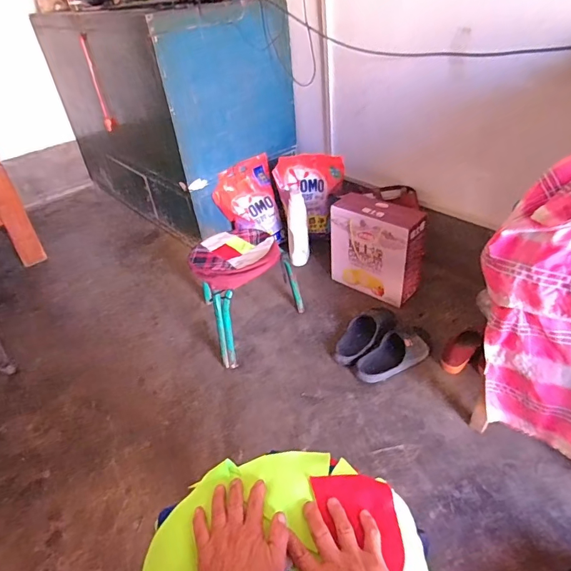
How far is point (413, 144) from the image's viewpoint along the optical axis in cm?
148.3

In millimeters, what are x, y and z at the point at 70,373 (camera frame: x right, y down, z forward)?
(-658, 270, 1286)

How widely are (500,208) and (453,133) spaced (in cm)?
28.4

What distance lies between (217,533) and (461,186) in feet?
4.344

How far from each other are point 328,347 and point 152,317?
633 millimetres

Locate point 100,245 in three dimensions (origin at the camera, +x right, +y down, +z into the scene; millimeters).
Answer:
(-862, -185, 1966)

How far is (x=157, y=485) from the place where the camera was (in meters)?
1.013

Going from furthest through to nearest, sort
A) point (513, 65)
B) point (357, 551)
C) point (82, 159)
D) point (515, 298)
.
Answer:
point (82, 159) → point (513, 65) → point (515, 298) → point (357, 551)

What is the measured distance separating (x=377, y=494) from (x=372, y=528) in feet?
0.164

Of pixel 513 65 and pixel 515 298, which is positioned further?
pixel 513 65

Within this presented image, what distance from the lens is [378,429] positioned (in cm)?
107.5

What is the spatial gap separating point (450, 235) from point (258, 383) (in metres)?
0.816

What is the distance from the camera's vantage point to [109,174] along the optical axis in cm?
222.3

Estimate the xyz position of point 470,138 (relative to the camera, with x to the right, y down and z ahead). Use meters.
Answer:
(0.580, -0.462, 1.322)

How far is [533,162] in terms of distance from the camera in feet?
3.941

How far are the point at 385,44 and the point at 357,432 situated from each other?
118.2 centimetres

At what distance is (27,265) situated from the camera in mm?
1772

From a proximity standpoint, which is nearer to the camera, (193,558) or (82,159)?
(193,558)

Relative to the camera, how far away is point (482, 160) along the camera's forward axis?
1330 millimetres

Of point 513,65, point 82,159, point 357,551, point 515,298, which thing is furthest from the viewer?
point 82,159

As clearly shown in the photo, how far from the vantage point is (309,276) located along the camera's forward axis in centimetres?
161.5

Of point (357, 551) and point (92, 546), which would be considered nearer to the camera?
point (357, 551)

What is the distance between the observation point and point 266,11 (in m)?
1.448
